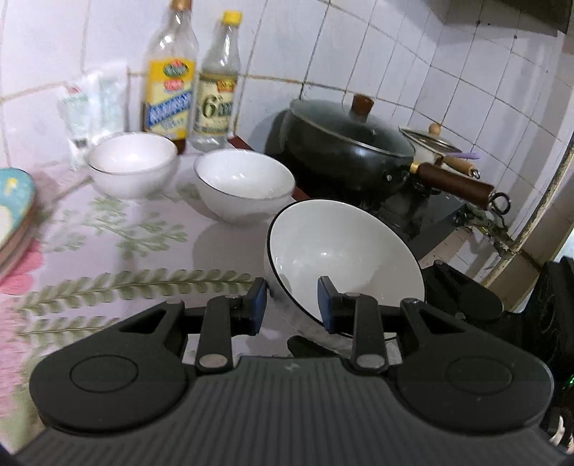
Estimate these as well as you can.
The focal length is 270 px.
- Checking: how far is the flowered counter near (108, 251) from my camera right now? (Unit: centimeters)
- Its depth is about 22.8 cm.
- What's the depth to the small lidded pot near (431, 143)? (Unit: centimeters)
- It's 66.3 cm away.
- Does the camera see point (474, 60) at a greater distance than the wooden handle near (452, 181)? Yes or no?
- yes
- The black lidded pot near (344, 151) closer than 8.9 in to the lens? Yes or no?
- no
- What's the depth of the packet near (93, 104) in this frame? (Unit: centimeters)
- Looks like 28.1 cm.
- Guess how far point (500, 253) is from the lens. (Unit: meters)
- Estimated at 0.686 m.
